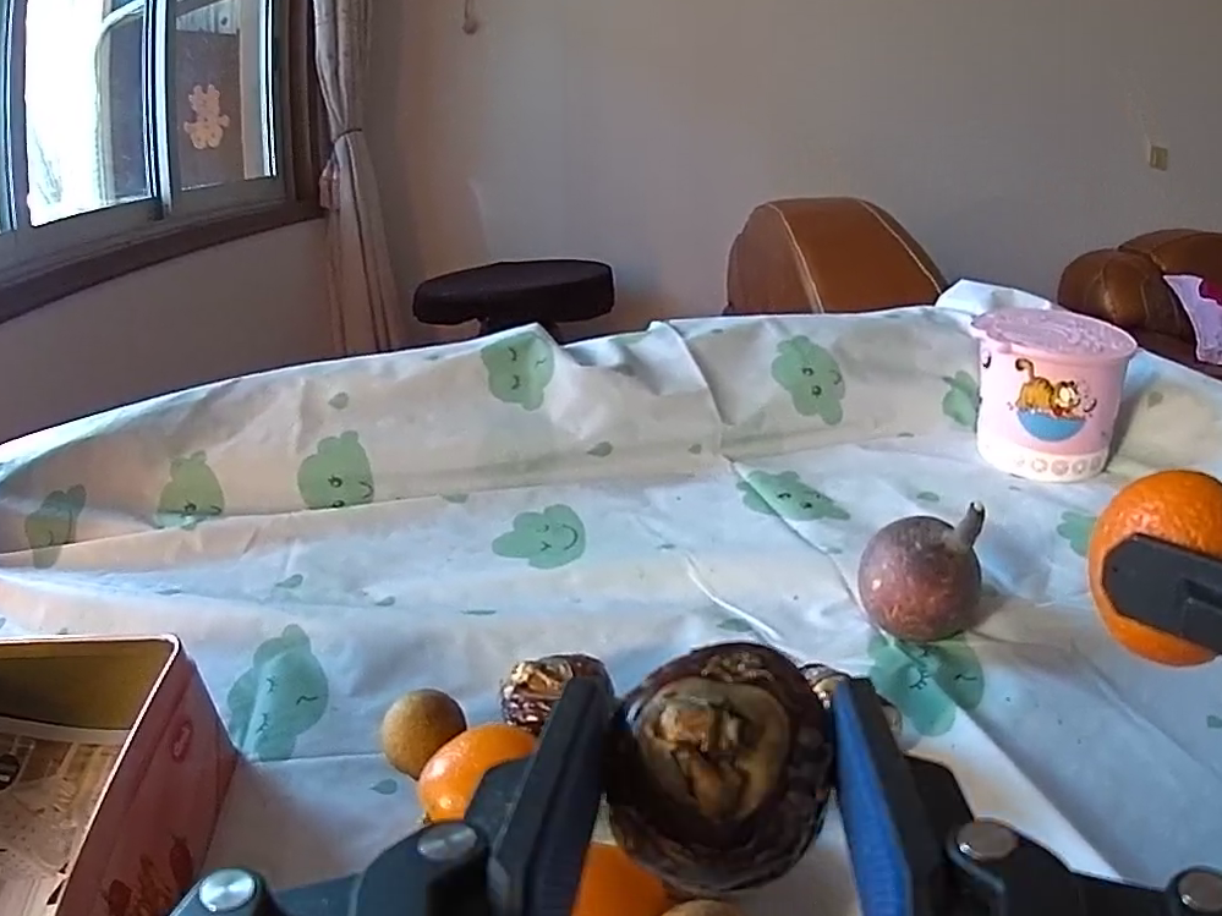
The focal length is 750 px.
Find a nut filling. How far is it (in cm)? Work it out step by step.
Location: (721, 769)
Opposite edges: (637, 741), (784, 761)
Size in pixels = √((784 − 637)² + (761 − 741)²) = 148 px
Physical size ≈ 2.1 cm
Depth = focal length × physical size ÷ size in pixels = 750 × 2.1 ÷ 148 = 10.6 cm
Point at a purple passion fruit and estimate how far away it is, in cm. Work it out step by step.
Location: (919, 586)
Opposite edges: (916, 643), (922, 515)
Size in pixels = √((922 − 916)² + (643 − 515)²) = 128 px
Physical size ≈ 4.7 cm
Depth = focal length × physical size ÷ size in pixels = 750 × 4.7 ÷ 128 = 27.5 cm
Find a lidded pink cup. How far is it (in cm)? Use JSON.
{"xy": [1051, 396], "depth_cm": 38.6}
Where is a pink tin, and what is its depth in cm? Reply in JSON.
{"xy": [152, 800], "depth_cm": 14.9}
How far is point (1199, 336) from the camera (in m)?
1.894
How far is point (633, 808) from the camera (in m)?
0.105
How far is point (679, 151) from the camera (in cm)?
225.2
